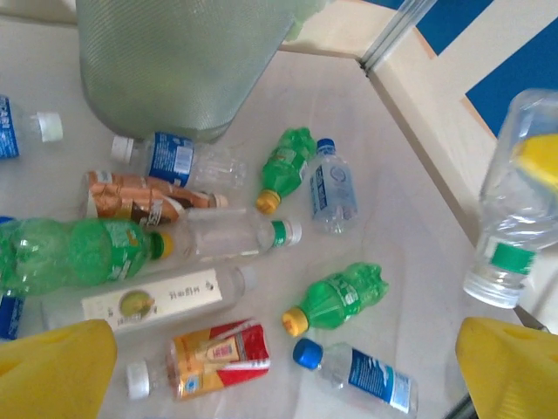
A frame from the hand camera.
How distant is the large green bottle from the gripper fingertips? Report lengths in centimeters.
Roughly 24.9cm.
